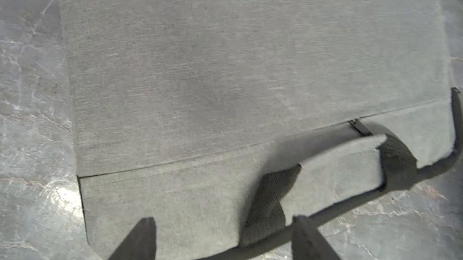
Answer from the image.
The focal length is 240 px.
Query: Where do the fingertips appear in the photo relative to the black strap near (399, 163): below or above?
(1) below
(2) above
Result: (1)
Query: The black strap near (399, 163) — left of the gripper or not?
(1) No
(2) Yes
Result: (1)
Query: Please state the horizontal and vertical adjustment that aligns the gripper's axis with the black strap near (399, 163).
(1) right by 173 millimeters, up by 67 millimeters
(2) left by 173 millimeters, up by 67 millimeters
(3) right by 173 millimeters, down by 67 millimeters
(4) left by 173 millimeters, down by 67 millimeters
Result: (3)
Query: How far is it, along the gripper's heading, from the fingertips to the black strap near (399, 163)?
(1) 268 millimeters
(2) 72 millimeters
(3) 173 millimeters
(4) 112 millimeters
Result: (4)
